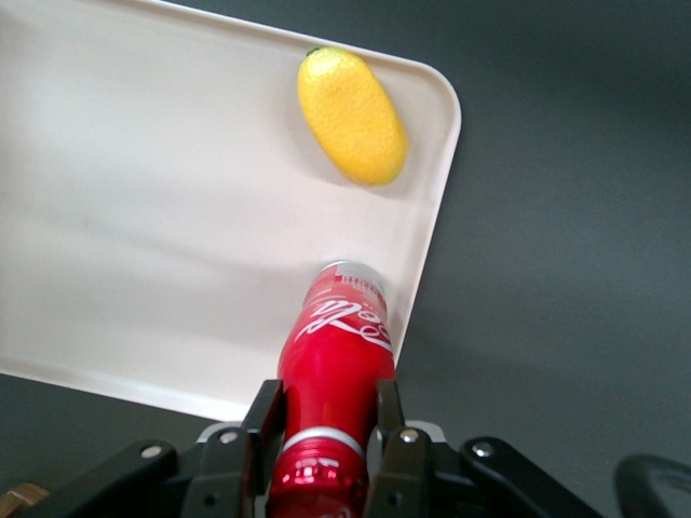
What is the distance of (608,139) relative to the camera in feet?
0.873

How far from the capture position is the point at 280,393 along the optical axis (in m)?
0.145

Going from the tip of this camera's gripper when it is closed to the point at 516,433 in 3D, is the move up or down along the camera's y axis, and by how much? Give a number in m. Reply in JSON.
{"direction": "down", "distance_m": 0.078}

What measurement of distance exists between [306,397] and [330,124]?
5.71 inches

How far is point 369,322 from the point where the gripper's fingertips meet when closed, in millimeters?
44

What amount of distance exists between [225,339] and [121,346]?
0.253 ft

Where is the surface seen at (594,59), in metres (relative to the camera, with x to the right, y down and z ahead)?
(0.151, -0.124, 0.256)

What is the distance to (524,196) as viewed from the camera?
27.5 cm

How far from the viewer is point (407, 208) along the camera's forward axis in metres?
0.277

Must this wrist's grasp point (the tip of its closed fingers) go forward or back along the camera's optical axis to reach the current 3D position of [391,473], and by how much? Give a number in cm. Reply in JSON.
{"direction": "back", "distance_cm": 6.4}

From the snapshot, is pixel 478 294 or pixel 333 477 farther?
pixel 478 294

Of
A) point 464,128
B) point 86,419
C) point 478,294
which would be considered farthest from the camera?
point 86,419

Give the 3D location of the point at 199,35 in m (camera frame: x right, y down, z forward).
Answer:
(-0.094, -0.139, 0.256)

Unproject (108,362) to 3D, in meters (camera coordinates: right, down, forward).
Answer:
(-0.178, 0.076, 0.304)

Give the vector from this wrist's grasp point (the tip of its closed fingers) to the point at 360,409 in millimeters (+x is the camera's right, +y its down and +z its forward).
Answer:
(13, -3, -17)

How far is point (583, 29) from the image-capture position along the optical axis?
0.828 feet

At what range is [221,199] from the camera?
0.277 metres

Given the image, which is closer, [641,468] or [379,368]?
[379,368]

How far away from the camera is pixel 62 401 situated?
31.2 centimetres

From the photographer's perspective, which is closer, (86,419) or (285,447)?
(285,447)

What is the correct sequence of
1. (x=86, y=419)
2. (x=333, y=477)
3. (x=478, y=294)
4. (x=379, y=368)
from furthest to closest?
(x=86, y=419) > (x=478, y=294) > (x=379, y=368) > (x=333, y=477)

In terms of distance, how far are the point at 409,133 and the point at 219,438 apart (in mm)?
215

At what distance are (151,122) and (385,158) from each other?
0.515 feet

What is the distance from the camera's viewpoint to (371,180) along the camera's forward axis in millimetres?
236

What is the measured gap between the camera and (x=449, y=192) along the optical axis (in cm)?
27.5

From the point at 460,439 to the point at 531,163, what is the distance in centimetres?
20.7

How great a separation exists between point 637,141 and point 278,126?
232 millimetres
